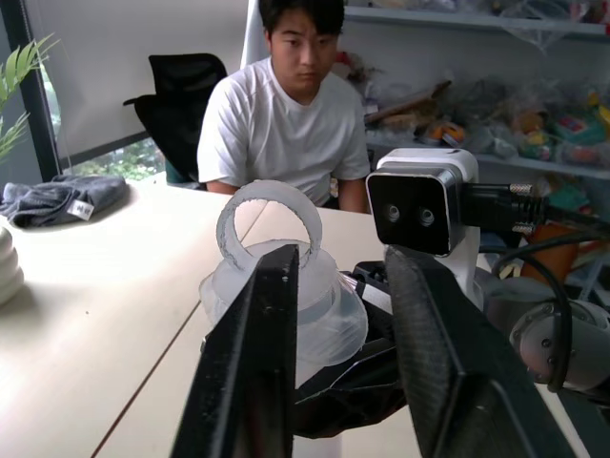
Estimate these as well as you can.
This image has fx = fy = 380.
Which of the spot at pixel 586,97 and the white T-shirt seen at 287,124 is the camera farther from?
The spot at pixel 586,97
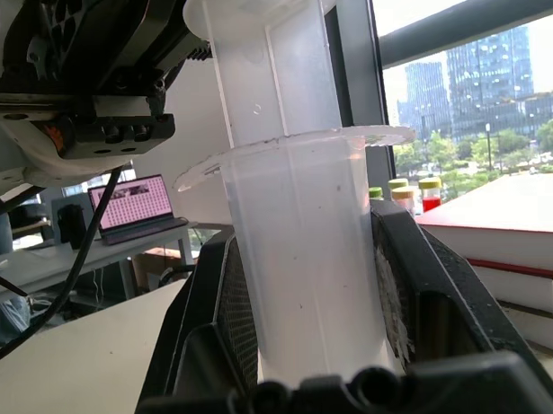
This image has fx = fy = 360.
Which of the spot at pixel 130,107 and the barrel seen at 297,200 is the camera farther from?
The spot at pixel 130,107
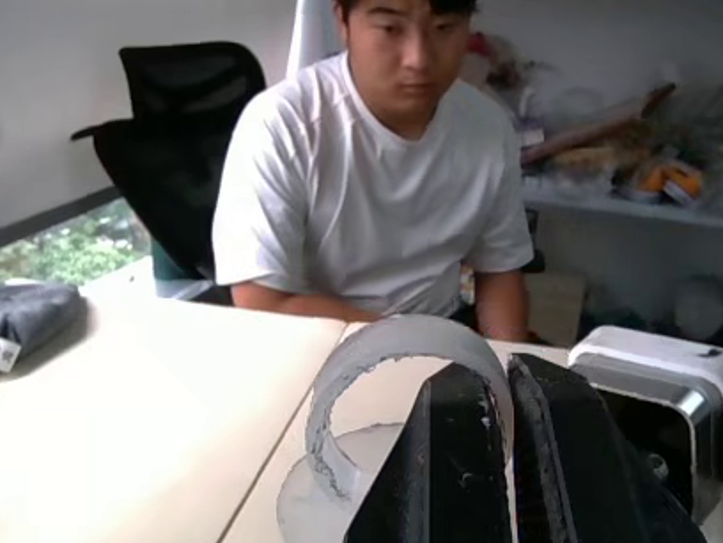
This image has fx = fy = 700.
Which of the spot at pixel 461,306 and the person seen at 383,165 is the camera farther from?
The spot at pixel 461,306
